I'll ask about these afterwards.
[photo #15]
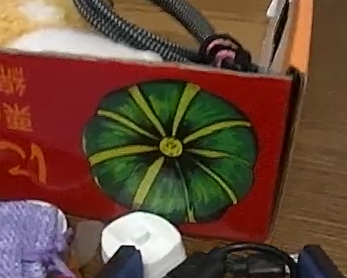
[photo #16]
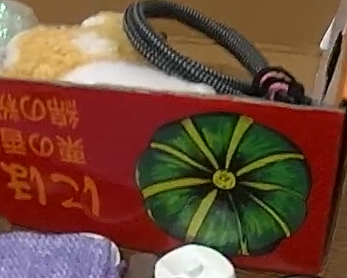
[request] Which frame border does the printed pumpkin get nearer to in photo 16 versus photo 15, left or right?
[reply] right
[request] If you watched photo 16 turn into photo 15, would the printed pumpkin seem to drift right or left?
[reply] left
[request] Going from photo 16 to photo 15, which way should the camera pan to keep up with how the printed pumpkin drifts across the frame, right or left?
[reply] left
